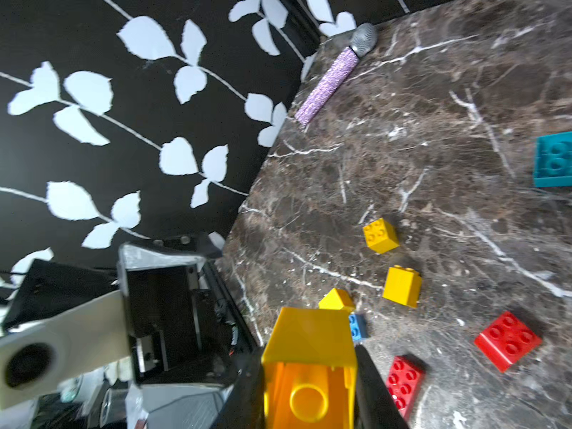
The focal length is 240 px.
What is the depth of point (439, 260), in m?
0.31
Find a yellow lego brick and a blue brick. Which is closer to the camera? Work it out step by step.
Yellow lego brick: pixel (402, 285), depth ≈ 30.2 cm
Blue brick: pixel (560, 148), depth ≈ 24.6 cm
Comparison: 24.6 < 30.2
Answer: blue brick
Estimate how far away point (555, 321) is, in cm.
22.6
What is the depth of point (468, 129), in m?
0.34
